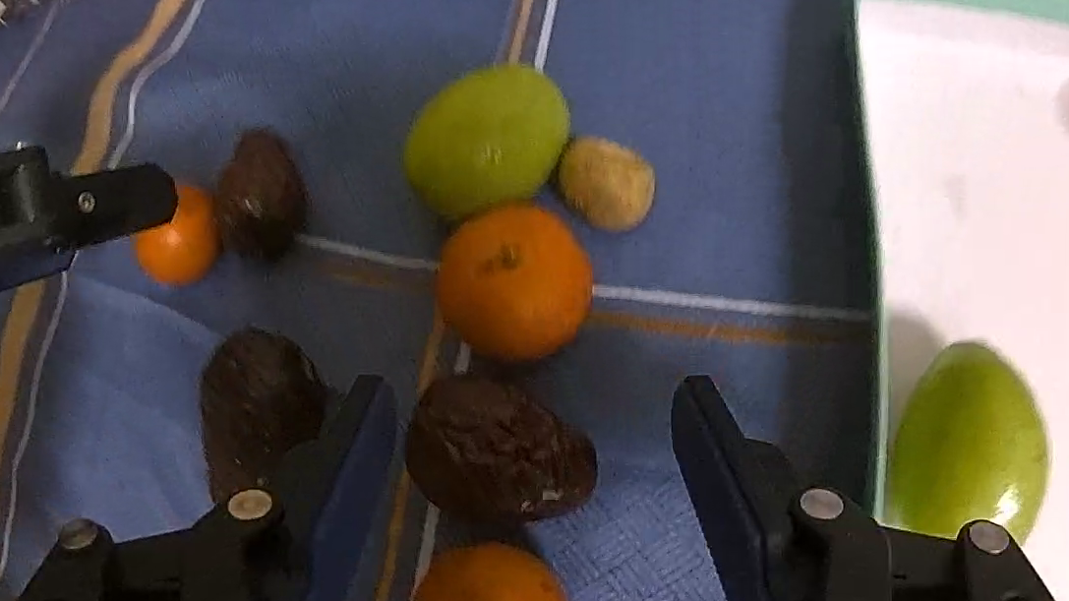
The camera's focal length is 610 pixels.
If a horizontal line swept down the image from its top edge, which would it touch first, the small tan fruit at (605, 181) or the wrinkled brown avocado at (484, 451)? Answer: the small tan fruit
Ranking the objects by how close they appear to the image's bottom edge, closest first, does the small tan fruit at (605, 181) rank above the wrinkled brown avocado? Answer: no
